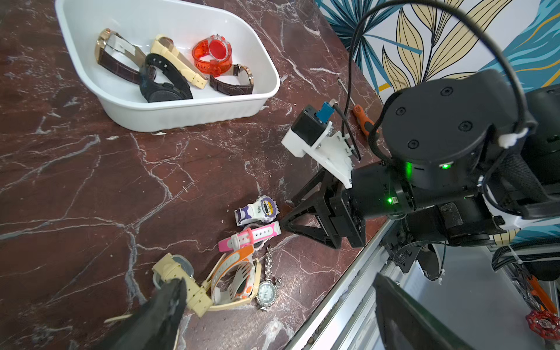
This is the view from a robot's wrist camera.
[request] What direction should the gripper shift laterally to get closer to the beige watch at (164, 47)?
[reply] left
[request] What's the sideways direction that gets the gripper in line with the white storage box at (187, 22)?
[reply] left
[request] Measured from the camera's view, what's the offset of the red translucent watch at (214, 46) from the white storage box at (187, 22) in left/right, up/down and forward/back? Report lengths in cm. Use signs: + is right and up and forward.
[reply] [3.2, -1.6, 3.1]
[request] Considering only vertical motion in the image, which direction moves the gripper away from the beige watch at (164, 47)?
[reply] down
